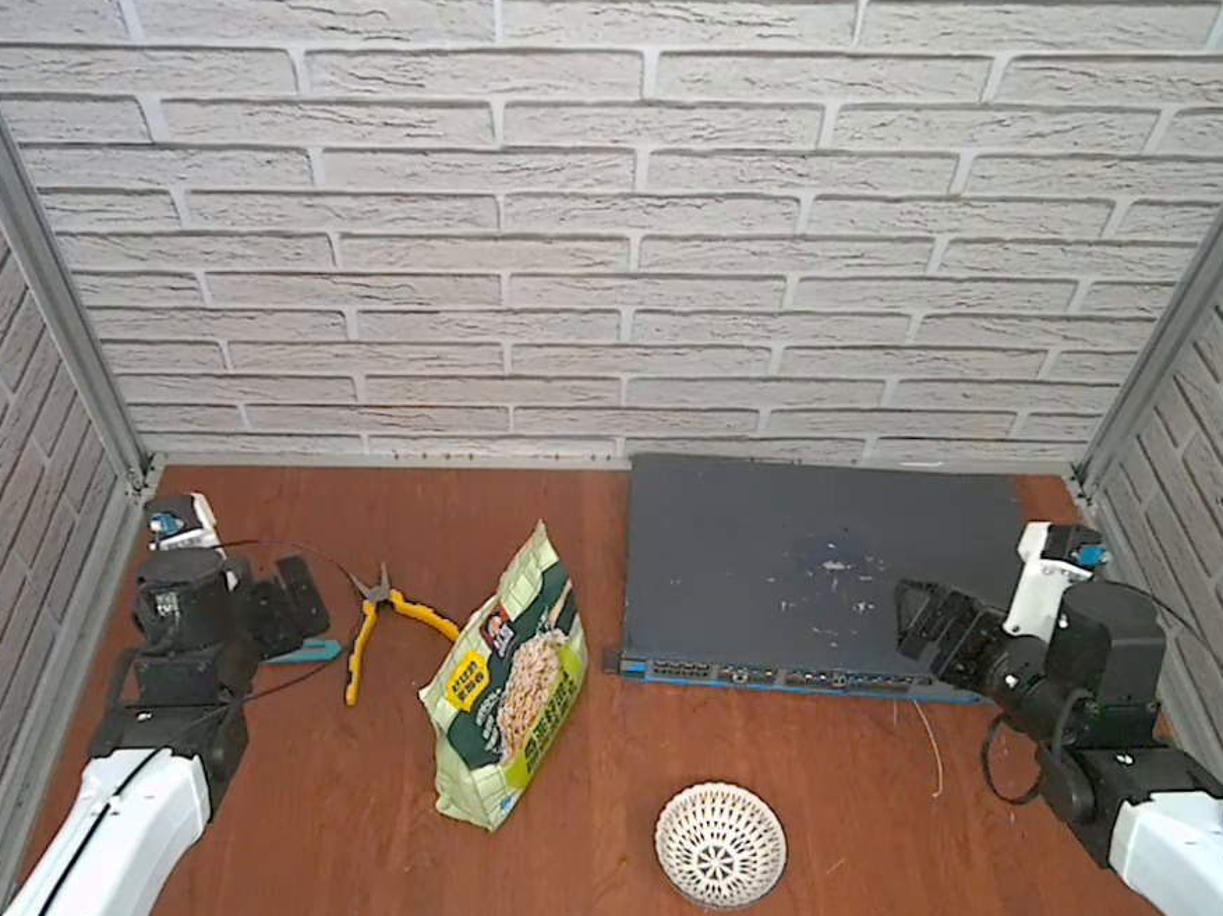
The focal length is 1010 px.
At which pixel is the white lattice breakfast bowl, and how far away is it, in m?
(720, 845), 0.915 m
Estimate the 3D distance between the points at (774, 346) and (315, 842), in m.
0.716
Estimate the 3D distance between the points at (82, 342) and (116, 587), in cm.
27.2
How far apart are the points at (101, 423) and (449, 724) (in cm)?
64.7
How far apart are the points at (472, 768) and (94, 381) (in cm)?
65.4
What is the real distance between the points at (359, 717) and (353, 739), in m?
0.027
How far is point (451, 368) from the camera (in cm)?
116.5
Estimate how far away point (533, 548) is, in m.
0.890
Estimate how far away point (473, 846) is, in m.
0.930
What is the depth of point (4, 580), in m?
0.995
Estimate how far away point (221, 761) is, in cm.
62.8
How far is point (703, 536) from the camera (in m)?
1.120
